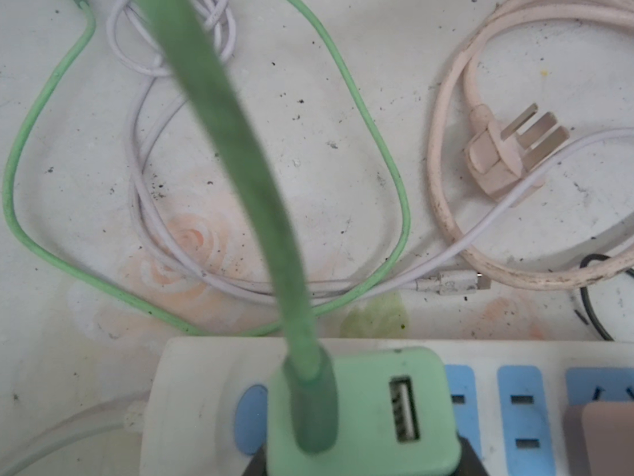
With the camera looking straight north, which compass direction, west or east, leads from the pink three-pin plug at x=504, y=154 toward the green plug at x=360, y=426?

west

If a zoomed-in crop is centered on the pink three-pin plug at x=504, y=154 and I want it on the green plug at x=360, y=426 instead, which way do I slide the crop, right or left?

left

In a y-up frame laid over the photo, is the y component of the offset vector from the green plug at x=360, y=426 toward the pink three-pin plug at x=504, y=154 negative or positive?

positive

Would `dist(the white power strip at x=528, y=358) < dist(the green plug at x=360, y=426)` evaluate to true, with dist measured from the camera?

no

